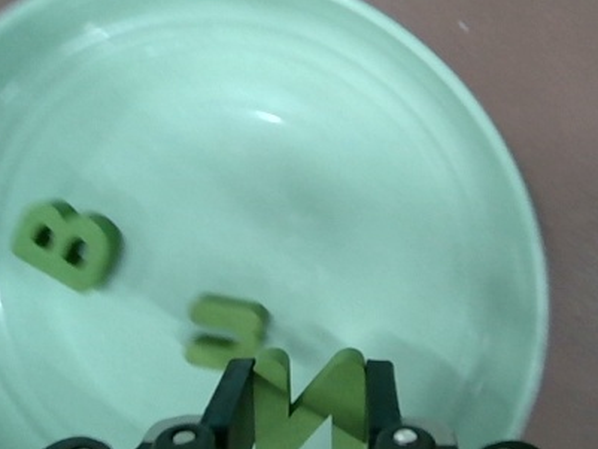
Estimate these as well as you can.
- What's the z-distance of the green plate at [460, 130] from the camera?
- 158 mm.
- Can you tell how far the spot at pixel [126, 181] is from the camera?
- 193 mm.
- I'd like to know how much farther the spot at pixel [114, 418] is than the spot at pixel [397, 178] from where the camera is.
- 34 mm.
